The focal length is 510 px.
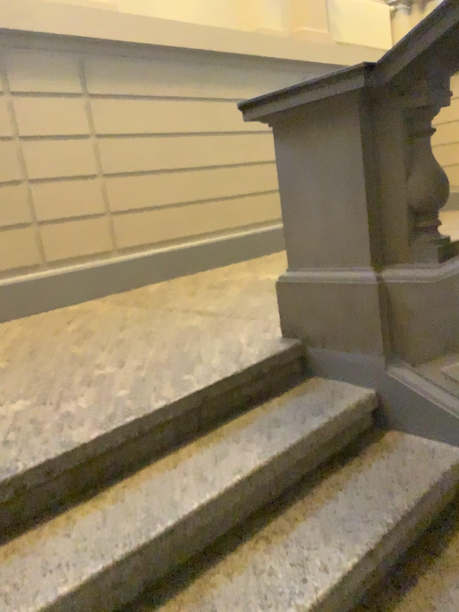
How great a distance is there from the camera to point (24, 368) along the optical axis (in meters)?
2.33

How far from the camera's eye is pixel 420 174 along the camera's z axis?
1.75 meters

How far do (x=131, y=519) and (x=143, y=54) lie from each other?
397cm

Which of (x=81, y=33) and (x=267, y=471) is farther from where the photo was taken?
(x=81, y=33)

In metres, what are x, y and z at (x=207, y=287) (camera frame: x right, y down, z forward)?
(-0.15, -0.09, 3.76)

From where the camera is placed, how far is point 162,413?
1.68m

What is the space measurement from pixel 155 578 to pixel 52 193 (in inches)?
124

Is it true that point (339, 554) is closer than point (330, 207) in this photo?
Yes

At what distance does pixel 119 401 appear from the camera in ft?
5.72

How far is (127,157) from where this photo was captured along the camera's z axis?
4254 millimetres

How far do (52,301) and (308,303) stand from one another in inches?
93.0

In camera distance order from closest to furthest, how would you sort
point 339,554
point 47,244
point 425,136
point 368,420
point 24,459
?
point 339,554, point 24,459, point 425,136, point 368,420, point 47,244

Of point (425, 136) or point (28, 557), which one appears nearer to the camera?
point (28, 557)

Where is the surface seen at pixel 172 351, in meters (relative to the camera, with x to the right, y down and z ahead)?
(-0.25, 0.23, 2.27)

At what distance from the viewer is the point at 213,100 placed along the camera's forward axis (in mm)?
4898

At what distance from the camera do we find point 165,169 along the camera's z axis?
4.53m

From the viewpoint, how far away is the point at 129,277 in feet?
13.8

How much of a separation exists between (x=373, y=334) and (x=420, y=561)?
0.74m

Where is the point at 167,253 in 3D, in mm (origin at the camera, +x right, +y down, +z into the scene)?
(-535, -402, 4504)

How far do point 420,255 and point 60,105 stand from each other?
3.08 metres

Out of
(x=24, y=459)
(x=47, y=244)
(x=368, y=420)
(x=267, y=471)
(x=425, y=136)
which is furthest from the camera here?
(x=47, y=244)

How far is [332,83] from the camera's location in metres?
1.75

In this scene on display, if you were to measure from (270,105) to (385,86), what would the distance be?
0.43 meters
